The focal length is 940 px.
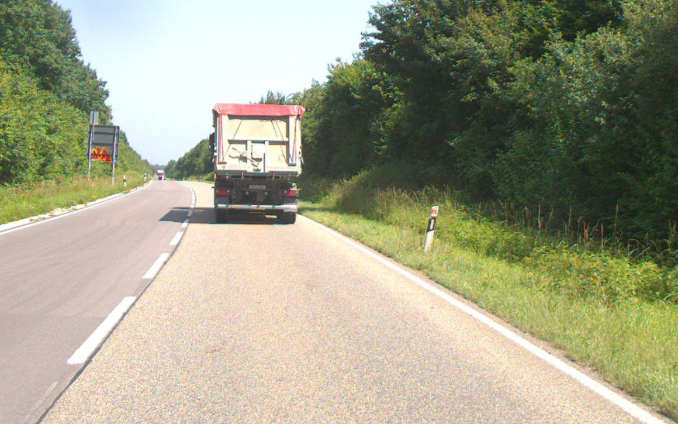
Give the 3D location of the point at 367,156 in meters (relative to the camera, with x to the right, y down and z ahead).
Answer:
(1.43, -2.71, 48.36)

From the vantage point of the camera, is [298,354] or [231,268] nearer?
[298,354]

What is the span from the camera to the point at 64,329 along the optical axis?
356 inches

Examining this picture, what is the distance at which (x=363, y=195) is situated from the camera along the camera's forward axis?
34.3 m

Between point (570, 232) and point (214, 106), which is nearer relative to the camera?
point (570, 232)

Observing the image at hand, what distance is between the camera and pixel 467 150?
30.2 meters

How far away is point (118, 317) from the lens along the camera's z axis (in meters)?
9.75

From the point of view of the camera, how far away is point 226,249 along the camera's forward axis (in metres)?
18.4

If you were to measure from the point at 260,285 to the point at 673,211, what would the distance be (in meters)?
8.60

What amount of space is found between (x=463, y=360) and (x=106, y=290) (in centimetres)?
557

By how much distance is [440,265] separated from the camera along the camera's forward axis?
14929mm

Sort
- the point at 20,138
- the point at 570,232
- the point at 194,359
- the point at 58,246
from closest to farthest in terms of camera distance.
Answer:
1. the point at 194,359
2. the point at 58,246
3. the point at 570,232
4. the point at 20,138

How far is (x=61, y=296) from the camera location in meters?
11.2

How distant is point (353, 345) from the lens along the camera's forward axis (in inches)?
335

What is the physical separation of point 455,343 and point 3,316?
4.64 m

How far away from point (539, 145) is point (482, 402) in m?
19.9

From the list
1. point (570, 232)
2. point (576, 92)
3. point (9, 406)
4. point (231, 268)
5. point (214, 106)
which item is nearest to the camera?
point (9, 406)

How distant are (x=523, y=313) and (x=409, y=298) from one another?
193 centimetres

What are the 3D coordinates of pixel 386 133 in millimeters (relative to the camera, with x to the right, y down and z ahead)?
(2085, -3345, 42254)

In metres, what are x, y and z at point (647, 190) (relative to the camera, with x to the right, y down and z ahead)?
(5.92, -0.41, 18.60)

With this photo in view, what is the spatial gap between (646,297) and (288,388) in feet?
21.8

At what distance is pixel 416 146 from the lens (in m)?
38.7

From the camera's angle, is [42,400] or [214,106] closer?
[42,400]
